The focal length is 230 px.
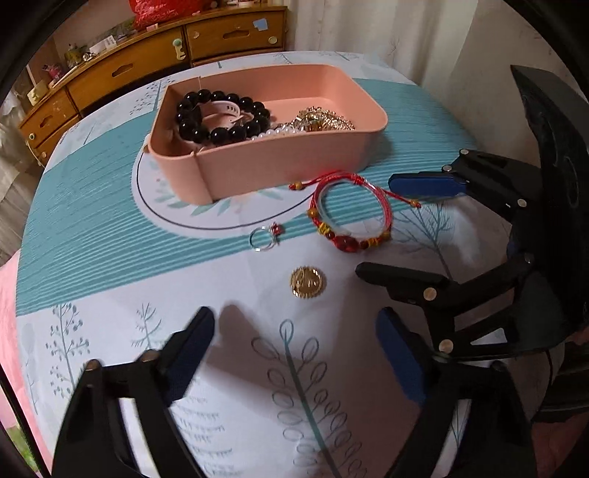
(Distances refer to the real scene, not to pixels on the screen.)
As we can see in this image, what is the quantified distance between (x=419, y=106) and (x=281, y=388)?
1.197 ft

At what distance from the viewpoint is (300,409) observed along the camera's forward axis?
0.347 feet

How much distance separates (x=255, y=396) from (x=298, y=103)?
26.5 centimetres

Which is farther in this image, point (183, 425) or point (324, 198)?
point (324, 198)

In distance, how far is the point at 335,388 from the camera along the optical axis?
0.112m

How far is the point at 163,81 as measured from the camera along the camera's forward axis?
248mm

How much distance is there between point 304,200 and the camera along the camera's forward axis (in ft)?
0.523

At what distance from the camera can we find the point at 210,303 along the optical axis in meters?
0.128

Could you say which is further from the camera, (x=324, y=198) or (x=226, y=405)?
(x=324, y=198)

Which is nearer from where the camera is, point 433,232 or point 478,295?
point 478,295

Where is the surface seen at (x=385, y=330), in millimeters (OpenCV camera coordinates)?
(43, 38, 95)

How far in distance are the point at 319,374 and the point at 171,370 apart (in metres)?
0.083

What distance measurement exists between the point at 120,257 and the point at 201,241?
0.071 metres

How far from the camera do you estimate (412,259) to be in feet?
0.477

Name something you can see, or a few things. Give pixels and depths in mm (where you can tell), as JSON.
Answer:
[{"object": "gold medallion", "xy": [307, 281], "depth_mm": 134}, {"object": "pink box", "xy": [279, 162], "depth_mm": 141}, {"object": "black bead bracelet", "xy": [220, 116]}, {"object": "wooden drawer cabinet", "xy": [146, 63]}, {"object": "red string bracelet", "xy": [352, 217]}, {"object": "red charm", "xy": [265, 238], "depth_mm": 146}]

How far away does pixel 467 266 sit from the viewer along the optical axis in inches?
5.73

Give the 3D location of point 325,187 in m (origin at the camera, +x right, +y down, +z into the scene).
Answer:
(0.024, -0.046, 0.161)

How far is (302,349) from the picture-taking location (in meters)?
0.120
